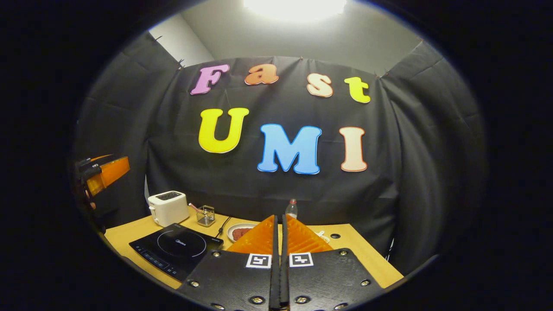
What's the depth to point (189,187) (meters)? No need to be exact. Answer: 0.76 meters.
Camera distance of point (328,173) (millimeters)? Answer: 723 millimeters.
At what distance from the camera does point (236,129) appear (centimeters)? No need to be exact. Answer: 76 centimeters.
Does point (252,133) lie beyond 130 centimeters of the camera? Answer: No.
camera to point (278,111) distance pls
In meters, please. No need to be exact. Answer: 0.76 meters.
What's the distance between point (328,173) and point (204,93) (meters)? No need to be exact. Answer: 1.02 meters.
